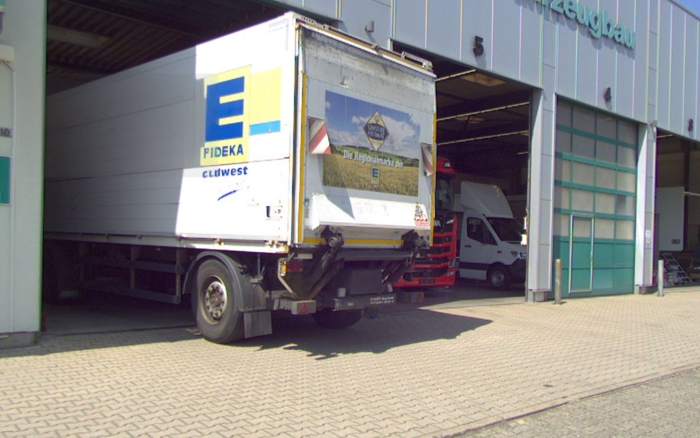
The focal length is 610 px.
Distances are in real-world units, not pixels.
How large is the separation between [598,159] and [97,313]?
41.5ft

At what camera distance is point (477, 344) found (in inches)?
318

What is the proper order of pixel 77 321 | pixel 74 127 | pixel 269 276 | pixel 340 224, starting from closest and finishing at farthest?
pixel 340 224
pixel 269 276
pixel 77 321
pixel 74 127

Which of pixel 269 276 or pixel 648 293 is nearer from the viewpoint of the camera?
pixel 269 276

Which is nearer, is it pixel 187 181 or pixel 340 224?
pixel 340 224

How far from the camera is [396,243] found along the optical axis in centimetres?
778

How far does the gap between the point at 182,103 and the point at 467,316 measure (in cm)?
596

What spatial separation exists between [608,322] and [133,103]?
864cm

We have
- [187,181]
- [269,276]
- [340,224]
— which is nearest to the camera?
[340,224]

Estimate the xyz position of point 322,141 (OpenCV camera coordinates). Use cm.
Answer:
(-30, -80, 660)

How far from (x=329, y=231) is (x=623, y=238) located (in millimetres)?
12823

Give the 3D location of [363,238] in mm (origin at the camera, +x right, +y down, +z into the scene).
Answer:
(160, 233, 7212)

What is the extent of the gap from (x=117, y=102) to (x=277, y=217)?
4090 mm

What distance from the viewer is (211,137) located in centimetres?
749

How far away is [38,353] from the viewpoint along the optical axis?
6565 millimetres

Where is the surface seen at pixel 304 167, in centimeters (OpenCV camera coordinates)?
(-48, -52, 654)

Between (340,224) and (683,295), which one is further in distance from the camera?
(683,295)

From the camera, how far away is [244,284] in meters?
7.09

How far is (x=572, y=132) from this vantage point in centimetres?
1526

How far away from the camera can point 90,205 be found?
969cm

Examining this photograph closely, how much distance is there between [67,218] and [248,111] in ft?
16.5

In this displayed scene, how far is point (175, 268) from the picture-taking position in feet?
26.4

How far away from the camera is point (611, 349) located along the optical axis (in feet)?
26.9
